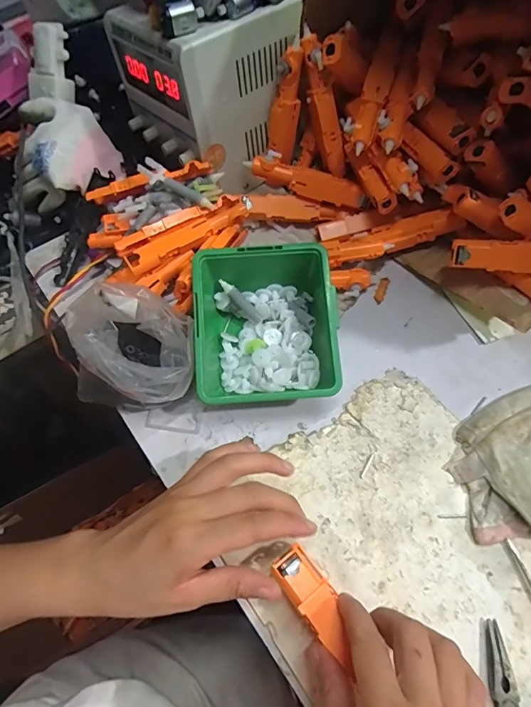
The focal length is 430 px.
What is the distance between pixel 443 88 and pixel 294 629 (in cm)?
43.1

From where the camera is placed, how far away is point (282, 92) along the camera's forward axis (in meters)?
0.378

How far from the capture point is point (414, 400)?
355 mm

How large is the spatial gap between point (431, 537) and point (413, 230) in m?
0.261

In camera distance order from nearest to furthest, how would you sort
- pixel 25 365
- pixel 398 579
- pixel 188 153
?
1. pixel 398 579
2. pixel 188 153
3. pixel 25 365

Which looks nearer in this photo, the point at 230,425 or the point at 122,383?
the point at 122,383

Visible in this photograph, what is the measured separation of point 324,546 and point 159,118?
0.410 metres

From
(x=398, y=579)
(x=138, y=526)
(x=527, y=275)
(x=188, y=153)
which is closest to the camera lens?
(x=138, y=526)

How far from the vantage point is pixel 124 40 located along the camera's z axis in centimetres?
36.7

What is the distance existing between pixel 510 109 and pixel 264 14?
214mm

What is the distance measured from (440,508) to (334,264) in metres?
0.224

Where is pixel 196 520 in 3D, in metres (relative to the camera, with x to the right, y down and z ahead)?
(-0.040, 0.097, 0.247)

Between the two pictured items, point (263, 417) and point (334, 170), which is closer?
point (263, 417)

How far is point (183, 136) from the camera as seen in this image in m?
0.396

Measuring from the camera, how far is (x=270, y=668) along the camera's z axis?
1.317 ft

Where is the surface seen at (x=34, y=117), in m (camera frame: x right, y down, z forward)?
(-0.230, -0.236, 0.426)

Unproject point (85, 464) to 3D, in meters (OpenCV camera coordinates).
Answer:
(-0.302, 0.187, 0.717)

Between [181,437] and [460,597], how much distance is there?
22.9 centimetres

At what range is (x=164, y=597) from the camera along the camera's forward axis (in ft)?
0.803

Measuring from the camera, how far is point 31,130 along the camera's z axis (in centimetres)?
44.0

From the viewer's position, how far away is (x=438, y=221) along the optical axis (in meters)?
0.389

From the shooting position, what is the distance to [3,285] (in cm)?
44.1
